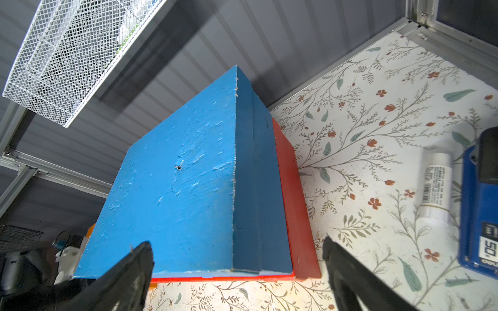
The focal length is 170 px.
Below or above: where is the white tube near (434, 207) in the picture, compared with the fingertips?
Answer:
The white tube near (434, 207) appears above the fingertips in the picture.
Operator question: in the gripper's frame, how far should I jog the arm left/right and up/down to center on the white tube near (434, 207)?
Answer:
Go 24.9cm right and 7.2cm down.
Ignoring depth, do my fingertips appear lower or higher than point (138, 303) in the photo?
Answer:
In the photo, the fingertips appear higher than point (138, 303).
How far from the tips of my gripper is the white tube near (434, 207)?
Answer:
About 28.2cm straight-line.
